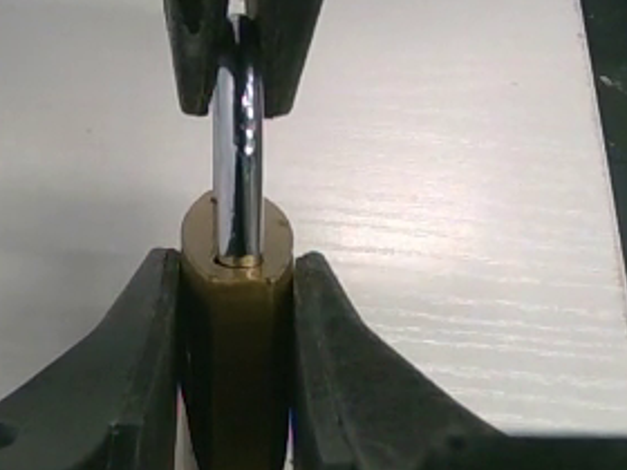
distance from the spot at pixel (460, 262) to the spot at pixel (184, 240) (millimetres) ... 78
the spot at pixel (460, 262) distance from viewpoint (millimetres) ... 188
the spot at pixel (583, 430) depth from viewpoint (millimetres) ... 173
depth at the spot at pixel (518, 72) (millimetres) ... 214
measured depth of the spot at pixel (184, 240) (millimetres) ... 129
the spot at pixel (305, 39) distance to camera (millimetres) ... 122
